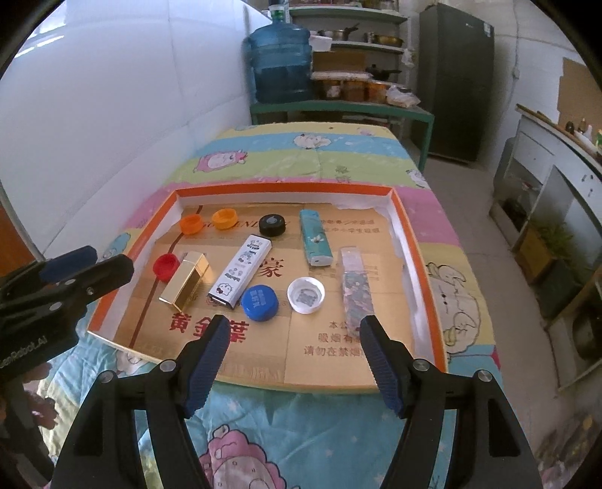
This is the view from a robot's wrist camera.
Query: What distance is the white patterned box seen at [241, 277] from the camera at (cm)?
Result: ~20.2 centimetres
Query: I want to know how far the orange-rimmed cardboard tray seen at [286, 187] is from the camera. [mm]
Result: ~280 millimetres
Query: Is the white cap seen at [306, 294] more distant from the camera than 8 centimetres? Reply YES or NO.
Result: YES
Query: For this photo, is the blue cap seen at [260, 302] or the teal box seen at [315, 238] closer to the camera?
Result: the blue cap
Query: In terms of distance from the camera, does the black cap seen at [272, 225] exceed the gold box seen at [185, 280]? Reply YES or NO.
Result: YES
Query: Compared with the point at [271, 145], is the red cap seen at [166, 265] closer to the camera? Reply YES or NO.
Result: YES
